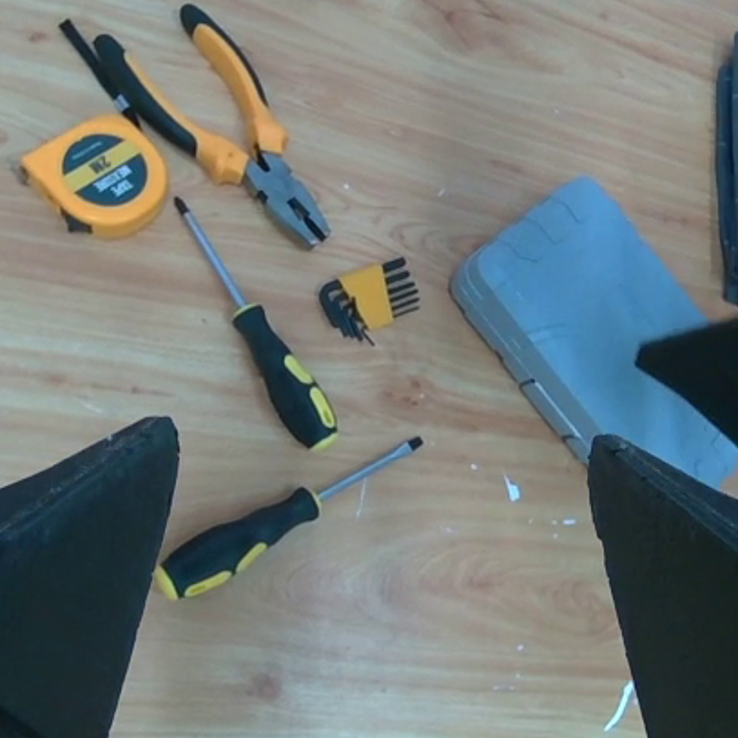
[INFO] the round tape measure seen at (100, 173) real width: 6.0 cm.
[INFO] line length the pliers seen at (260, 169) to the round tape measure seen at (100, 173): 8.4 cm.
